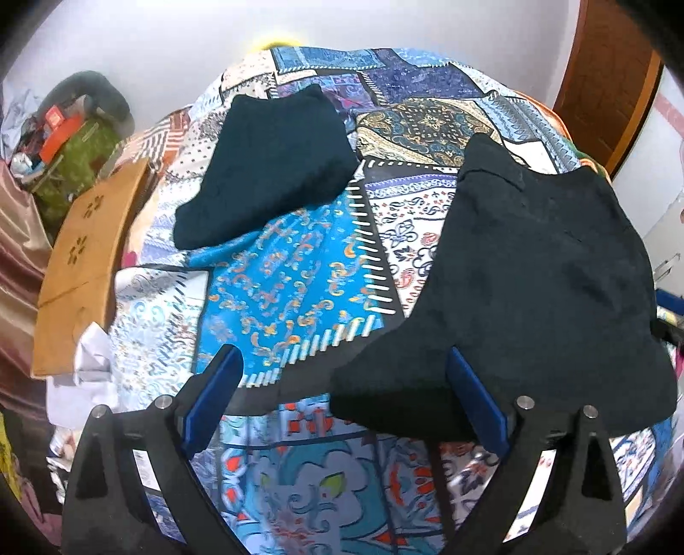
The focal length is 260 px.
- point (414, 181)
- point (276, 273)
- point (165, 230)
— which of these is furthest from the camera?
point (165, 230)

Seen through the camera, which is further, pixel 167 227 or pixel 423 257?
pixel 167 227

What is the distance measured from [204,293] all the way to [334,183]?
0.193 meters

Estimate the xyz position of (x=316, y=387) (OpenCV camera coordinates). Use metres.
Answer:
(-0.017, 0.071, 0.154)

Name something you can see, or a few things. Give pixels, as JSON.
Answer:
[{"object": "brown cardboard box", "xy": [81, 265]}]

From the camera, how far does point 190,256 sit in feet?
0.854

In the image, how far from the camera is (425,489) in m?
0.098

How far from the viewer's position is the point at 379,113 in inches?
12.19

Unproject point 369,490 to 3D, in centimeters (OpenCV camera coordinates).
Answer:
(1.4, 11.6, 10.6)

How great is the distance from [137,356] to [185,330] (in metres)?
0.068

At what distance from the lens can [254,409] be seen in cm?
20.2

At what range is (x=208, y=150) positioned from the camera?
392 mm

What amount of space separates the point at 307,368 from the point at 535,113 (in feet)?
1.946

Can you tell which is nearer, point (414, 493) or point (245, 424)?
point (414, 493)

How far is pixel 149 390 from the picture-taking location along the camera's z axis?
19.2 centimetres

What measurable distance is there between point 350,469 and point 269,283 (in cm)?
19.5

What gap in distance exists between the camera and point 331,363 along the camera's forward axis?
0.519ft

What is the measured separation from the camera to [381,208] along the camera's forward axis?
0.706 ft
